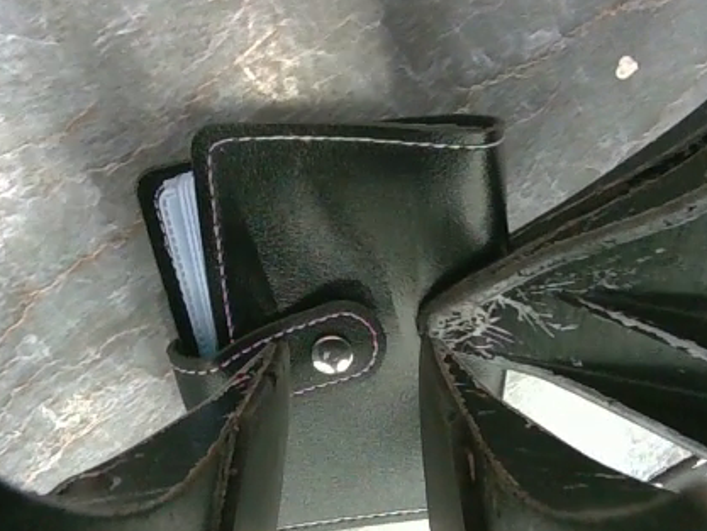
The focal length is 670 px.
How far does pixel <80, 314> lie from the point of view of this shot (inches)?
Roughly 5.9 inches.
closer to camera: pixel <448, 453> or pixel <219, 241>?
Pixel <448, 453>.
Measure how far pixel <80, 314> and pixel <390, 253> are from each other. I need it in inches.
Roughly 2.8 inches.
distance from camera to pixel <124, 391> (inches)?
Roughly 6.3 inches.
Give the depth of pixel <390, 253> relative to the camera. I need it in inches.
Roughly 5.7 inches.
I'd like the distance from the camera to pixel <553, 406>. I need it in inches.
Roughly 8.3 inches.
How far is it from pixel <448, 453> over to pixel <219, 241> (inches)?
Roughly 2.6 inches.
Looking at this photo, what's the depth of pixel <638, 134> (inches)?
Roughly 7.5 inches.
